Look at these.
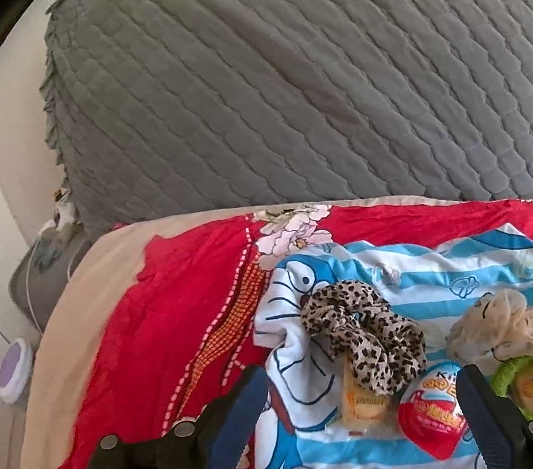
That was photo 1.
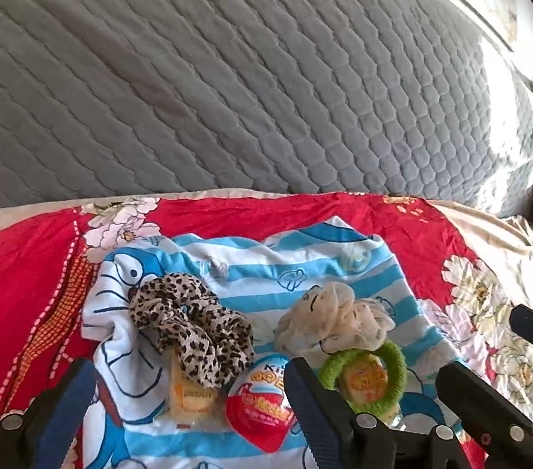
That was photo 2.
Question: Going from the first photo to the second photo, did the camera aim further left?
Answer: no

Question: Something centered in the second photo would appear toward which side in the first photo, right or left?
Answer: right

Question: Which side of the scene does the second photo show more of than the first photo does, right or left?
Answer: right

